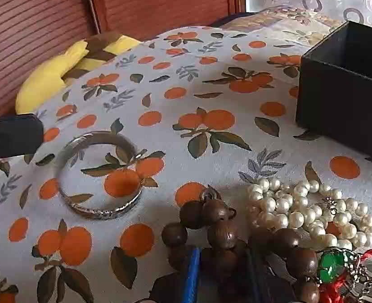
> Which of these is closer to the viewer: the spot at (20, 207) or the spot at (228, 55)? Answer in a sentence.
That's the spot at (20, 207).
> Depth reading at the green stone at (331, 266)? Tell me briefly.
Maybe 9.8 centimetres.
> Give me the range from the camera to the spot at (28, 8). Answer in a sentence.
The camera is 63.1 centimetres from the spot at (28, 8).
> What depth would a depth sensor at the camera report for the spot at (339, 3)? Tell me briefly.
Looks like 158.1 centimetres.
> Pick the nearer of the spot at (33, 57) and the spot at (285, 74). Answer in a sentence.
The spot at (285, 74) is nearer the lens.
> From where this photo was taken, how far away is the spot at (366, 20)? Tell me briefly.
149.8 centimetres.
